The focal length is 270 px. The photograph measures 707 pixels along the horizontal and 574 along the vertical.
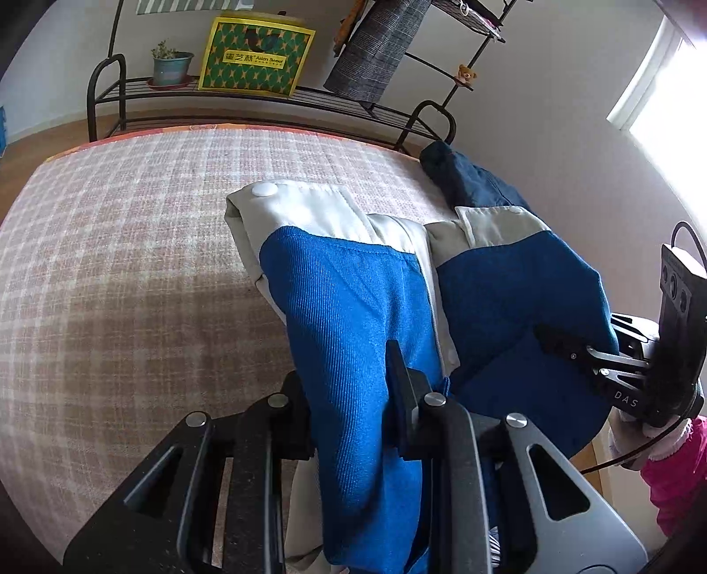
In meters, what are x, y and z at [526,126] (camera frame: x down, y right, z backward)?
(-0.773, 0.873, -1.016)

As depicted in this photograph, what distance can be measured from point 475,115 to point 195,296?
1.67m

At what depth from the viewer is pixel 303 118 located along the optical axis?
113.9 cm

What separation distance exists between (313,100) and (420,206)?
73.5cm

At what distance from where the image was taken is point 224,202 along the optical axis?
0.29 m

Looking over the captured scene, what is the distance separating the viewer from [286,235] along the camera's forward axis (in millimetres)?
104

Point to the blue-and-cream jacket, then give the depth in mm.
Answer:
[348,309], 97 mm

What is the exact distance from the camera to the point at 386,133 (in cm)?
138.6

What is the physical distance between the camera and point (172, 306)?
0.20 meters

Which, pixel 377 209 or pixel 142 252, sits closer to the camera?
pixel 142 252

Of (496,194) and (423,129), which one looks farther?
(423,129)

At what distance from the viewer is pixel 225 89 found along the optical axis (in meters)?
0.64

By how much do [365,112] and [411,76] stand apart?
49.1 cm

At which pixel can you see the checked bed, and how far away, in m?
[132,264], 0.201 m

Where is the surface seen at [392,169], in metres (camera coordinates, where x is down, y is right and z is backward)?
(-0.213, 0.074, -0.496)

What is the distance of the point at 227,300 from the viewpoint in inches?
8.89

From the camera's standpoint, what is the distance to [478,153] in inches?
51.98

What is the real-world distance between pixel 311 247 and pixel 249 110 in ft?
4.15

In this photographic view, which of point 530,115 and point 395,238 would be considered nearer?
point 395,238
